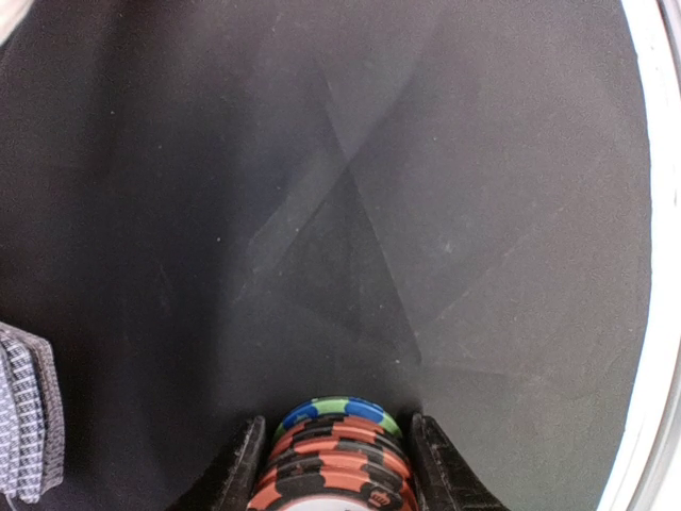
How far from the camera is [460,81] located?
0.093 metres

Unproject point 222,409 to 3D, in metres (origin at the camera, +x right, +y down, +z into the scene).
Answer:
(-0.033, 0.045, 0.093)

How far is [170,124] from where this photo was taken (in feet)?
0.307

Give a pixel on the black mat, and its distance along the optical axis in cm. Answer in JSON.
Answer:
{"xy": [372, 213], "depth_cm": 9.3}

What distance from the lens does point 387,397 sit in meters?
0.093

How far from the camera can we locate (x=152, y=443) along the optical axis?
0.093 metres

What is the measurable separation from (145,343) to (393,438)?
0.074 meters

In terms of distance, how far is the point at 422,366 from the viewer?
0.304 ft

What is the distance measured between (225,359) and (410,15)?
0.375ft

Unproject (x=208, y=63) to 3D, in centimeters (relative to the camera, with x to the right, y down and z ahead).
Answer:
(-3.9, -5.6, 9.4)

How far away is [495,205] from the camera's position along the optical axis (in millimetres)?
93

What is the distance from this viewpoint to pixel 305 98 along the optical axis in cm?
9.3

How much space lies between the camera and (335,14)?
9.4cm

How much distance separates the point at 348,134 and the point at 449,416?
8.3cm

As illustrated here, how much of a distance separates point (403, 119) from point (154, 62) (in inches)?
3.11
